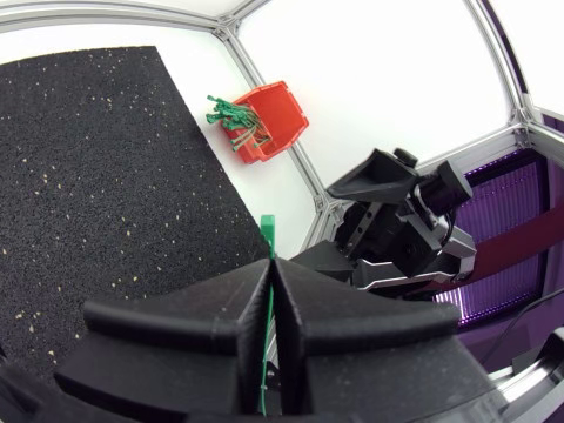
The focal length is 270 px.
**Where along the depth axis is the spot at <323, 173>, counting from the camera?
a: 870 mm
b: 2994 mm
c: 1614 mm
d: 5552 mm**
a

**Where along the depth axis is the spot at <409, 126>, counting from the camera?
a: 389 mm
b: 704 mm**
b

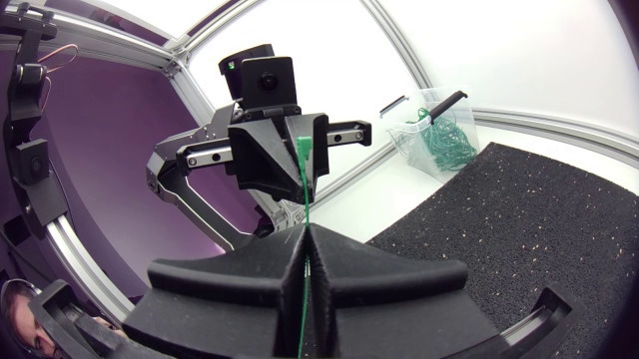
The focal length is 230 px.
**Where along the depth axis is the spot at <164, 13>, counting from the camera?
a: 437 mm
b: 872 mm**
a

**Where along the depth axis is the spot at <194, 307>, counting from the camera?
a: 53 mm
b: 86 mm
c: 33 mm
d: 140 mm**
c

